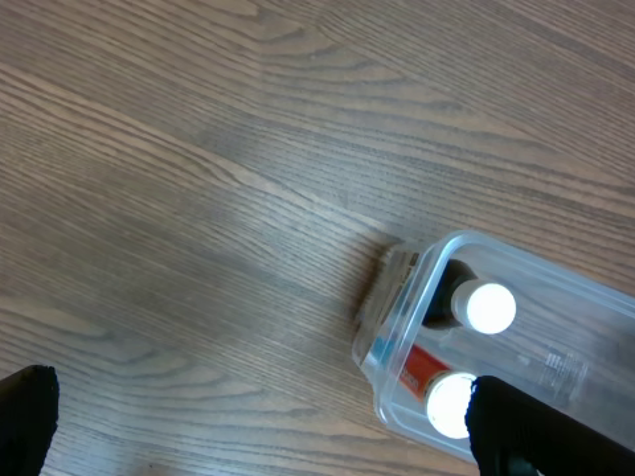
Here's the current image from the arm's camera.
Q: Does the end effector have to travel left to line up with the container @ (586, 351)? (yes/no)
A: no
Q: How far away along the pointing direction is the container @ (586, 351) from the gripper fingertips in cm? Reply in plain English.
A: Still 22.5 centimetres.
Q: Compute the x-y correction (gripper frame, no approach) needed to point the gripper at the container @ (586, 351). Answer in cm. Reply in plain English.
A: Go 28.9 centimetres right and 18.3 centimetres down.
